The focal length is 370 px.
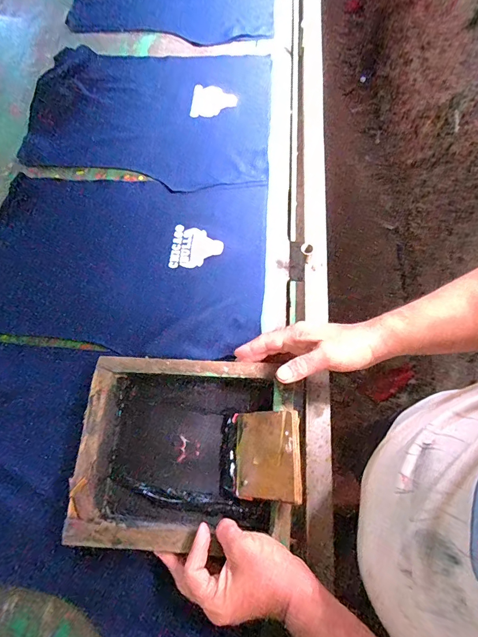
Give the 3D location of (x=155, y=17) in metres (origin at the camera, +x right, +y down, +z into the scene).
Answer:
(-0.189, -0.683, 0.850)

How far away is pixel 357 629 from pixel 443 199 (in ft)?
3.967

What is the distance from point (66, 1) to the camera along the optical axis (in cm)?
89.3

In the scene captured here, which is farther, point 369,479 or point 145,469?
point 145,469

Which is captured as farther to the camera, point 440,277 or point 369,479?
point 440,277

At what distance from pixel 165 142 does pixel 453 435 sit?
672mm

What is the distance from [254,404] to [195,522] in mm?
167

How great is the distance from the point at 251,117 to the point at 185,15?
35.0cm

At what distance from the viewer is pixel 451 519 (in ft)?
0.945

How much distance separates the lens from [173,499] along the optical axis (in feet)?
1.588

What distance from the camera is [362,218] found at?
167.5cm

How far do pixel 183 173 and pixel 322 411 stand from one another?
478 millimetres

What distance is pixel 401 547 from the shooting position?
0.321 metres

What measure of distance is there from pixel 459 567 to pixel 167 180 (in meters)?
0.662

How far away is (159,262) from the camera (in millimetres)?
625

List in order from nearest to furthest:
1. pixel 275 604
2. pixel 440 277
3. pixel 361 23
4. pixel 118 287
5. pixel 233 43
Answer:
pixel 275 604 → pixel 118 287 → pixel 233 43 → pixel 440 277 → pixel 361 23

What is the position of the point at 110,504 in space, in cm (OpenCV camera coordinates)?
(-15.8, 22.8, 46.1)

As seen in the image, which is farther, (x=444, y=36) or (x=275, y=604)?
(x=444, y=36)

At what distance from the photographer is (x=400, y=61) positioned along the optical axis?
63.02 inches

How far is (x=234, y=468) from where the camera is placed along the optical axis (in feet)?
1.601

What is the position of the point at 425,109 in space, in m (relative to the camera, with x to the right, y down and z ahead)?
(0.658, -0.735, 1.320)

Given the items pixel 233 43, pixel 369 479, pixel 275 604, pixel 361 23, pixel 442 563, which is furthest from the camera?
pixel 361 23

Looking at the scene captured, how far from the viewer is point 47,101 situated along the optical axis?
750mm
